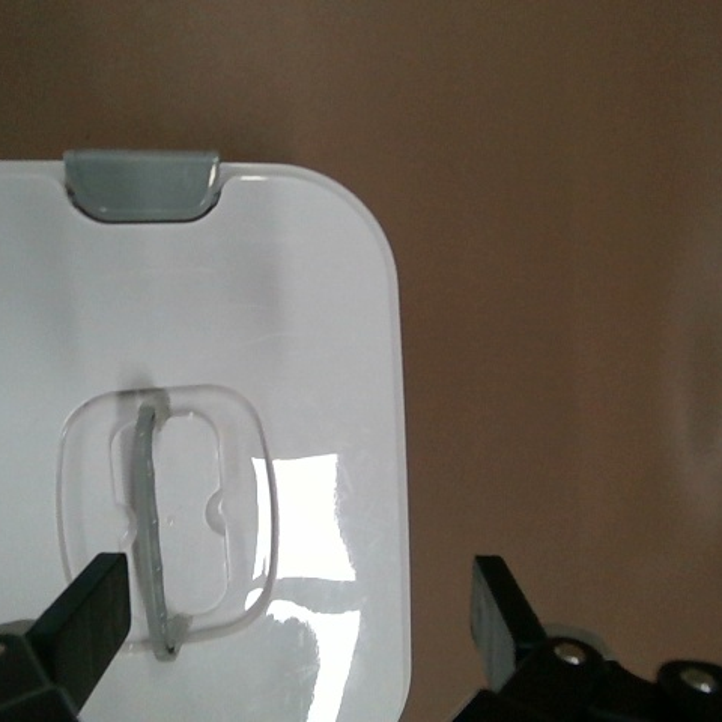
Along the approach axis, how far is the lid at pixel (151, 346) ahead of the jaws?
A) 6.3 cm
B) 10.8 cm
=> B
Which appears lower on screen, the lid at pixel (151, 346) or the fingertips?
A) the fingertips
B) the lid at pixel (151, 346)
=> A
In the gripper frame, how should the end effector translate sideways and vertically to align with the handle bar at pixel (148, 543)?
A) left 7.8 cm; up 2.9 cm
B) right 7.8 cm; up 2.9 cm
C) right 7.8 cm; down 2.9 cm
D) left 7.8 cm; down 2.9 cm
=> D
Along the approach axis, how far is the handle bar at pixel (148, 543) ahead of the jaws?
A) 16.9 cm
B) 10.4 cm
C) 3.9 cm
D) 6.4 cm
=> B
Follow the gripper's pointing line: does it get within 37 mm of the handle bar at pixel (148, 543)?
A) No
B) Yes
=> A
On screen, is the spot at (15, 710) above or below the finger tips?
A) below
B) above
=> A
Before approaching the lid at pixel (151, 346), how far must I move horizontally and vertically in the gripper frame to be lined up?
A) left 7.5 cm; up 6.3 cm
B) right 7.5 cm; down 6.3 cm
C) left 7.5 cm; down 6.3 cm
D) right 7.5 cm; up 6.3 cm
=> A
